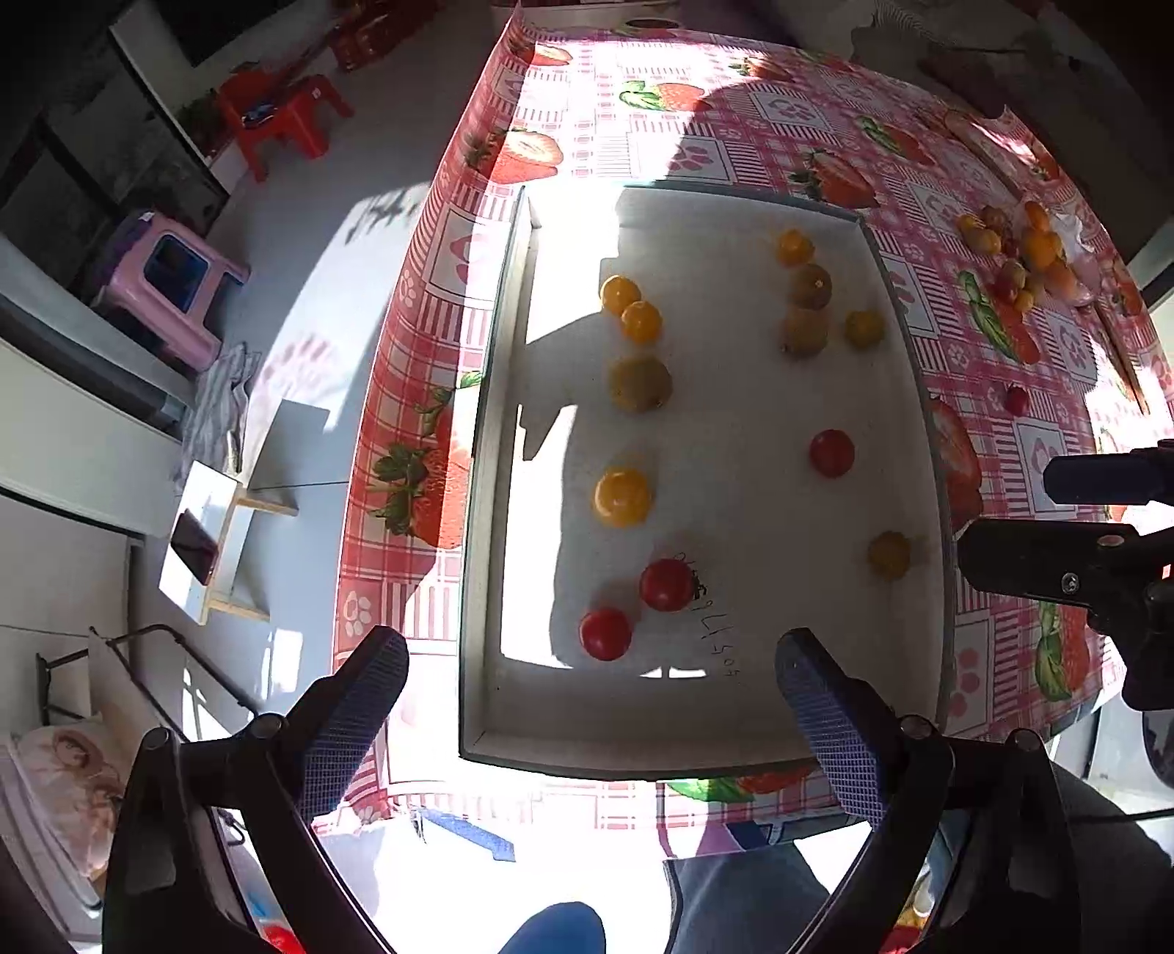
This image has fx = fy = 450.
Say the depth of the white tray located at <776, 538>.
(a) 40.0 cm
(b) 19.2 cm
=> (b)
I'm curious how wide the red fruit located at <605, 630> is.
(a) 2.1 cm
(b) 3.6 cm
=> (a)
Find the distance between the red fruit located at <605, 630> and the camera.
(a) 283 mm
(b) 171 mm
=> (b)
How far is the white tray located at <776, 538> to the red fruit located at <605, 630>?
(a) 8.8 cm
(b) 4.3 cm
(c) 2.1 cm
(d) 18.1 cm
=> (a)
